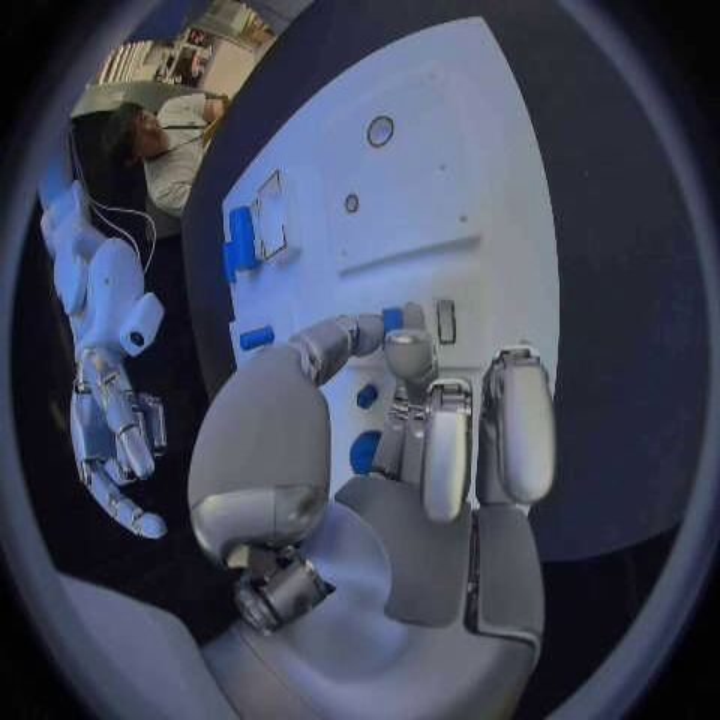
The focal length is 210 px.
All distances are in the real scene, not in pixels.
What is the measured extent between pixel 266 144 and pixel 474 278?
0.261 meters

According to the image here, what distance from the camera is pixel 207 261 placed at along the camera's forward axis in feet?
1.011

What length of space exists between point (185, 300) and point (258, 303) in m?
0.375

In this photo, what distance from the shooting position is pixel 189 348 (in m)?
0.418

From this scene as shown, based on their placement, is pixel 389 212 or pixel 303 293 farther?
pixel 303 293

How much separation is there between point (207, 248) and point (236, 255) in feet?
0.652

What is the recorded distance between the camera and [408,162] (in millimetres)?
114

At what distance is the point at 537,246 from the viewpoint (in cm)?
9.2

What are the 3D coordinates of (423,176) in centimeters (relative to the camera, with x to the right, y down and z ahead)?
(4.0, -9.7, 11.2)

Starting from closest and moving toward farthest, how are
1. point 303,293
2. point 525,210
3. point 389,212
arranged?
point 525,210 → point 389,212 → point 303,293

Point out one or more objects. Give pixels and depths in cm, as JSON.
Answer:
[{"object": "task board", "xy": [450, 195], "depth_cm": 10.8}]

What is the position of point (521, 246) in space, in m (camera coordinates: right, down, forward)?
(0.098, -0.056, 0.098)

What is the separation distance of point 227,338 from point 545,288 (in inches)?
16.03

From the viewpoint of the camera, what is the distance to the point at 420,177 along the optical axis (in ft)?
0.373

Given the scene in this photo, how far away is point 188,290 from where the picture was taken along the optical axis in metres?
0.398

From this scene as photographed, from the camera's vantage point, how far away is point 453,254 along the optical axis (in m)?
0.120

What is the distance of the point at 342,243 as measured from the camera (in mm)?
153

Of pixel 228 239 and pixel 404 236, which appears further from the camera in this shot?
pixel 228 239
